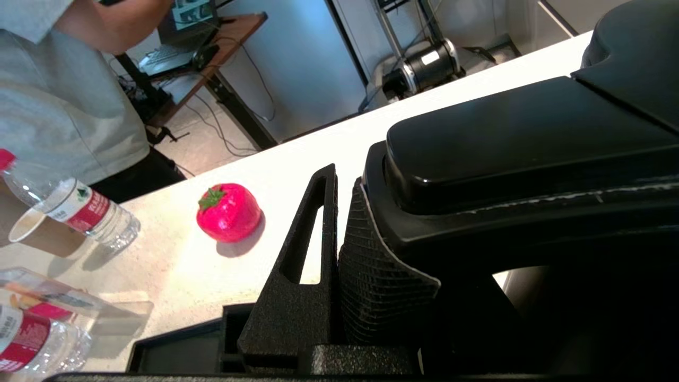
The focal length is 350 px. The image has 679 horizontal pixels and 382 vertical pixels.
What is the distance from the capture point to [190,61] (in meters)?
1.103

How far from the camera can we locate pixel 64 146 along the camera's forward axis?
0.799m

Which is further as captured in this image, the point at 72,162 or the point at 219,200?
the point at 72,162

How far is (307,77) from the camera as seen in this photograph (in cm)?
175.4

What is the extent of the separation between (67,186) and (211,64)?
0.694m

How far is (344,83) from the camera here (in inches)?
70.10

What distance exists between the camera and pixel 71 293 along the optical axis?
0.386m

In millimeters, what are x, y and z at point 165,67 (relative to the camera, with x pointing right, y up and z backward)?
(-605, 449, -1164)

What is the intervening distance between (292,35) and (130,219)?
1.295m

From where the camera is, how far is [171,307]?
1.454 ft

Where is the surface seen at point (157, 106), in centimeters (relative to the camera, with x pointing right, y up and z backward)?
(-55.6, 27.5, -102.5)

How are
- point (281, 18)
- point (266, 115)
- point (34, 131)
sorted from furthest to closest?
point (266, 115) > point (281, 18) > point (34, 131)

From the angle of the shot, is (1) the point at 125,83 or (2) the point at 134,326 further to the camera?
(1) the point at 125,83

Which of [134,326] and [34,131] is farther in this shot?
[34,131]

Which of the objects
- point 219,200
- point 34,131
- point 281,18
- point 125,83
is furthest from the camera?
point 281,18

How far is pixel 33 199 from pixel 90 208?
68 millimetres

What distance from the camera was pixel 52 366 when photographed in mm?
425

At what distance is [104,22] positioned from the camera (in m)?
0.696

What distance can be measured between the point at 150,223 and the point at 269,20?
4.164 feet

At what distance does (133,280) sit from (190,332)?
178 millimetres

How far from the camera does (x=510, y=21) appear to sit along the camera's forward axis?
1.450m

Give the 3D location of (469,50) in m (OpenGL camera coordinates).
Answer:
(0.547, 0.628, -1.452)

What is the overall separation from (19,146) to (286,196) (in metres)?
0.712
